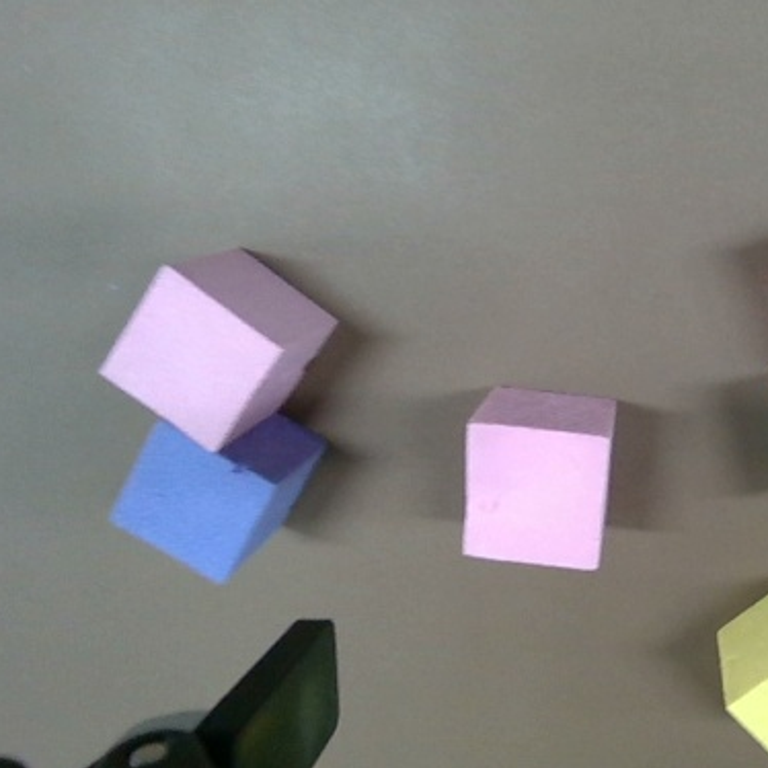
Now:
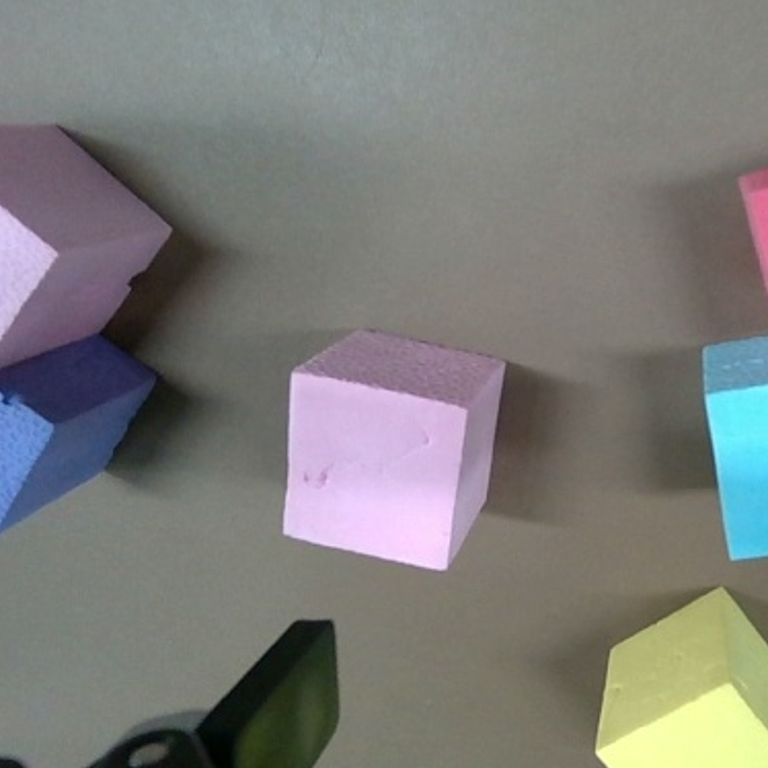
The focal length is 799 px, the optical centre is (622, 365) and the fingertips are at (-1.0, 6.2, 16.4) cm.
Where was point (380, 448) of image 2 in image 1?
[540, 476]
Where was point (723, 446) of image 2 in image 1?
out of view
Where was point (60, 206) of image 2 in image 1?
[266, 311]
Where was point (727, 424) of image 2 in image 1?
out of view
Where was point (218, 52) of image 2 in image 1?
[371, 179]
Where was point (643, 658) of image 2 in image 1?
[750, 631]
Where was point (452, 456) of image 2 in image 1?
[598, 477]
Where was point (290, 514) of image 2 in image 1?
[470, 537]
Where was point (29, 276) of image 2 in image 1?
[257, 368]
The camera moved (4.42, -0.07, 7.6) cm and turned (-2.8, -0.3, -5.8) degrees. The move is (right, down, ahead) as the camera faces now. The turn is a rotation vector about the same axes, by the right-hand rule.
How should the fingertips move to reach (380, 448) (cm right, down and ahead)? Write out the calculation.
In image 1: (540, 476)
Lens distortion: small
Without the rotation = (540, 476) rotated by (2.8, 0.3, 5.8) degrees = (536, 428)
Parallax in x = 536 − 380 = 156 px
Pixels from centre = 536 − 622 = -86 px
Depth = (focal length × move right − pixels from centre × move ahead) / parallax = (799 × 4.42 − (-86) × 7.6) / 156 = (3531.58 − (-653.6)) / 156 = 4185.18 / 156 = 26.8 cm
Right of the camera = (x − centre x) × depth / focal length = (380 − 622) × 26.8 / 799 = -8.1 cm
Down from the camera = (y − centre y) × depth / focal length = (448 − 365) × 26.8 / 799 = 2.8 cm
From the fingertips = (right, down, depth) − fingertips = (-8.1, 2.8, 26.8) − (-1.0, 6.2, 16.4) = (-7.1, -3.4, 10.4) cm
Between the fingers? no
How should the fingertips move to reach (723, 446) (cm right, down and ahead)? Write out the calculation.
In image 1: out of view, so can't triangulate
Estimated depth ≈ 25.9 cm
Right of the camera = (x − centre x) × depth / focal length = (723 − 622) × 25.9 / 799 = 3.3 cm
Down from the camera = (y − centre y) × depth / focal length = (446 − 365) × 25.9 / 799 = 2.6 cm
From the fingertips = (right, down, depth) − fingertips = (3.3, 2.6, 25.9) − (-1.0, 6.2, 16.4) = (4.3, -3.6, 9.5) cm
Between the fingers? no
